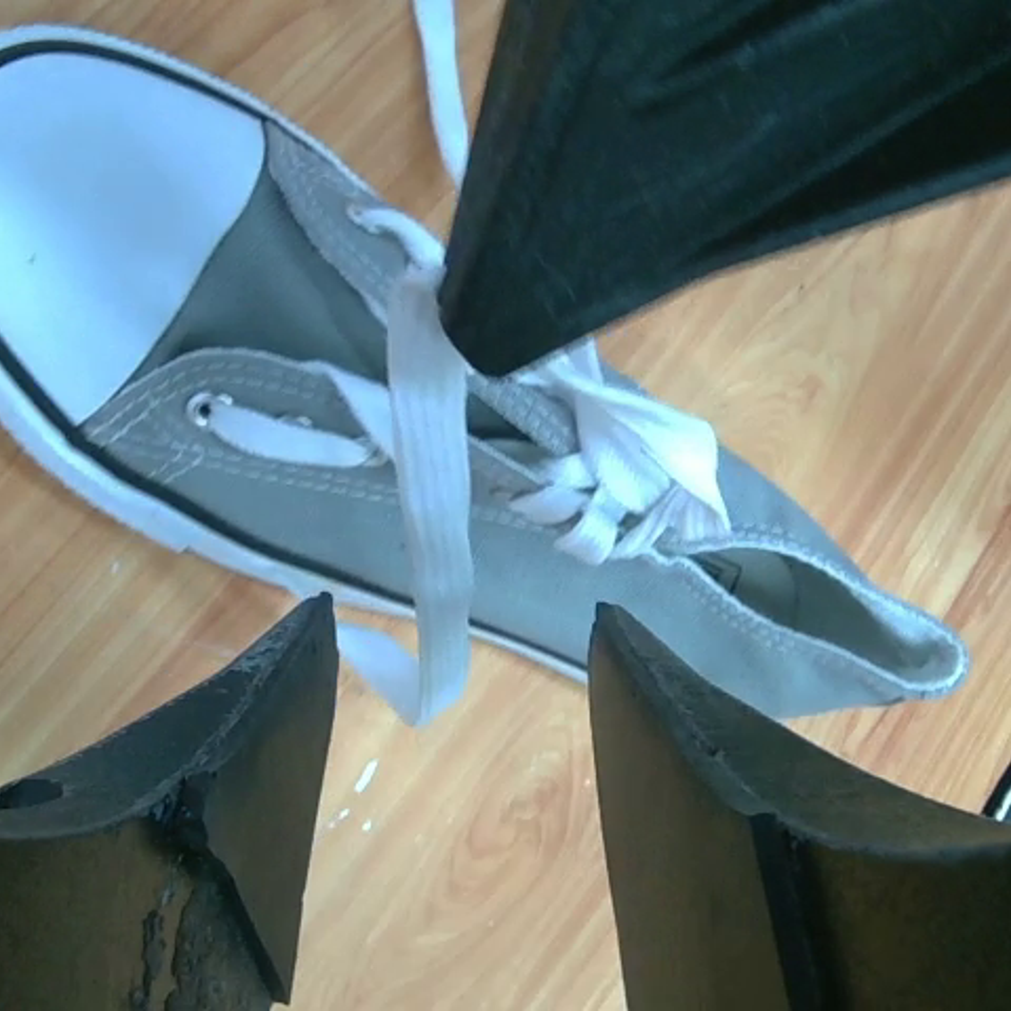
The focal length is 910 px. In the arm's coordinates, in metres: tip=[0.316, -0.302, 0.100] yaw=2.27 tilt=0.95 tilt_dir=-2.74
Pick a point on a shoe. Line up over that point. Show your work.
Shoe: pixel (173, 283)
Where the gripper would land: (457, 619)
Error right in the image ≈ -0.043 m
Error up in the image ≈ 0.061 m
Image right, in the arm's axes = (cos(yaw), sin(yaw)) = (cos(2.27), sin(2.27)) = (-0.644, 0.765)
Image up, in the arm's axes = (-sin(yaw), cos(yaw)) = (-0.765, -0.644)
Move = error right · image right + error up · image up = -0.043 · (-0.644, 0.765) + 0.061 · (-0.765, -0.644) = (-0.019, -0.072) m
New position = tip + move = (0.316, -0.302) + (-0.019, -0.072) = (0.297, -0.374) m
Distance to move = √((-0.019)² + (-0.072)²) = 0.074 m
Lined up before moving (within 0.02 m)? 0.074 ≥ 0.02, so no
